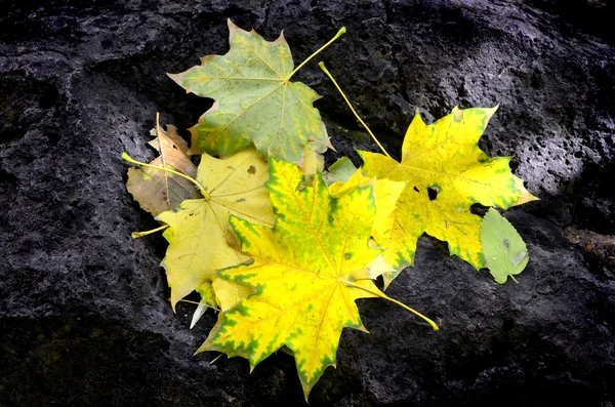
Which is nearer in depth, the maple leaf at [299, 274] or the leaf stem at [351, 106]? The maple leaf.
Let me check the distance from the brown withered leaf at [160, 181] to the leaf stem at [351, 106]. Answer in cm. 18.4 centimeters.
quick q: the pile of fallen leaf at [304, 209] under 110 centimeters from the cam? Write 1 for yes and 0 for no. 1
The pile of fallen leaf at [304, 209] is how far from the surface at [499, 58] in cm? 26.9 centimeters.
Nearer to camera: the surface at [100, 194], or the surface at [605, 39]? The surface at [100, 194].
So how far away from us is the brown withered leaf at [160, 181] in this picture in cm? 65.6 centimeters.
